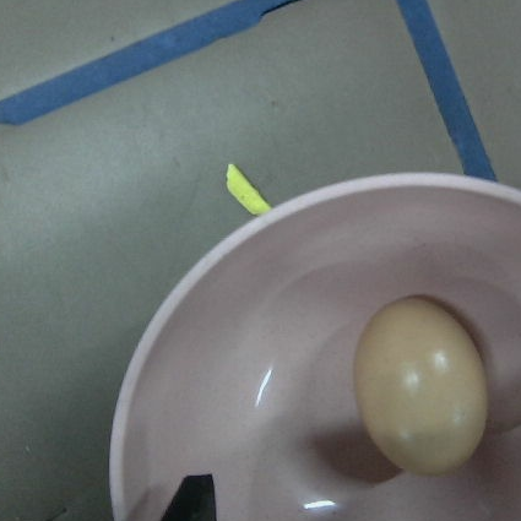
To be placed on the small yellow scrap at x=243, y=190, does the egg at x=419, y=383 have to go down or up in the frame? Answer in JSON. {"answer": "up"}
To place the small yellow scrap at x=243, y=190 at the egg at x=419, y=383, which direction across the image would it travel, left or right? Answer in JSON. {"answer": "right"}
